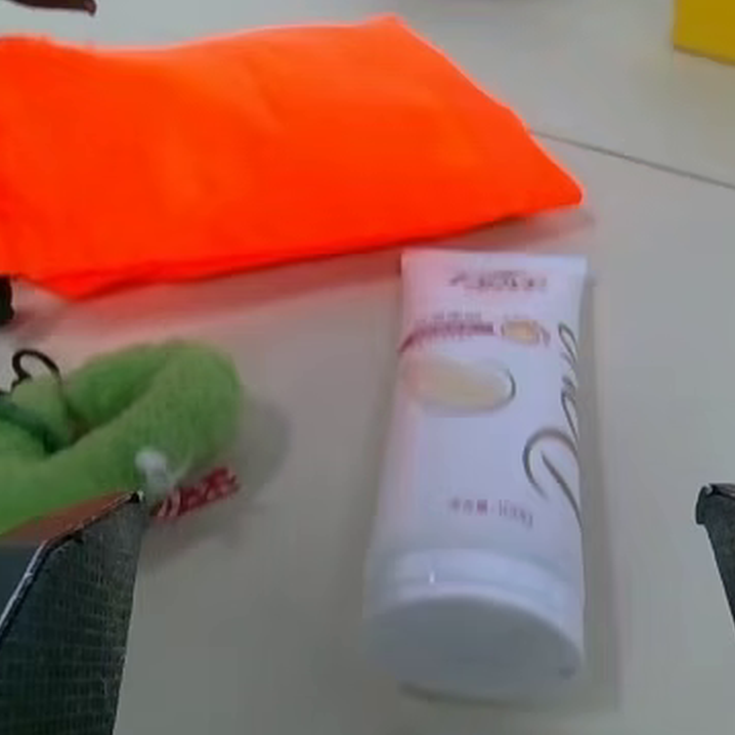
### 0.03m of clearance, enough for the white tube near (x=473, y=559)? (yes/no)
no

